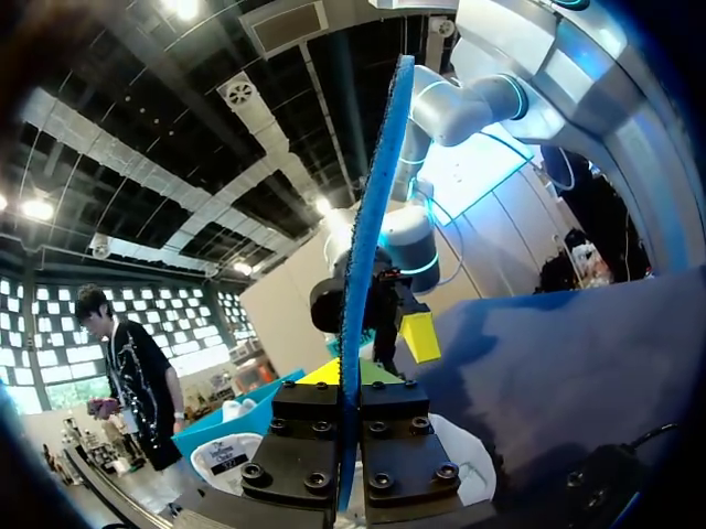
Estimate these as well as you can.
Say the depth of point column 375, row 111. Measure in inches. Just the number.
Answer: 181.0
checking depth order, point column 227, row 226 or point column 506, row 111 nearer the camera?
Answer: point column 506, row 111
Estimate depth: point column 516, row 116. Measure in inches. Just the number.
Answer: 14.4
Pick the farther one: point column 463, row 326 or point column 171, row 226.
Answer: point column 171, row 226
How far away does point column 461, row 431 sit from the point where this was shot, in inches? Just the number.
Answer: 4.5
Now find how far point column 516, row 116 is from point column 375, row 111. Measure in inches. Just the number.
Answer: 213.2
